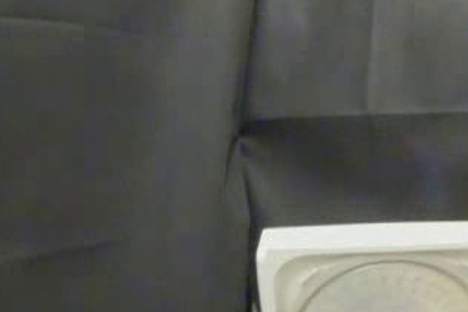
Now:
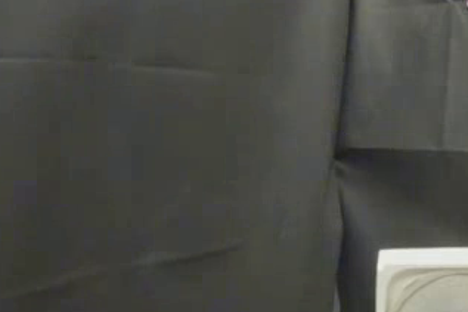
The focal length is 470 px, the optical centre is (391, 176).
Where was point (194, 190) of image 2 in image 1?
[58, 167]
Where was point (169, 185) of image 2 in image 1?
[26, 161]
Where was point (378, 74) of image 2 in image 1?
[291, 33]
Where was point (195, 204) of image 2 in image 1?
[60, 186]
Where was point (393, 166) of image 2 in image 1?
[308, 139]
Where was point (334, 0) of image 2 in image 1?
out of view
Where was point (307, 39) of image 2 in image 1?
out of view
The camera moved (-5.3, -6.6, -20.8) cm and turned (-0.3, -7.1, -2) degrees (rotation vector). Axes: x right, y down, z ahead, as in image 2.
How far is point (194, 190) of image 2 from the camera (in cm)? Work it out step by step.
Same point in image 1: (58, 167)
Lens distortion: too large to triangulate
Estimated depth ≈ 87.7 cm
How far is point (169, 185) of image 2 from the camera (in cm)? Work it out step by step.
Same point in image 1: (26, 161)
Lens distortion: too large to triangulate
Estimated depth ≈ 82.8 cm
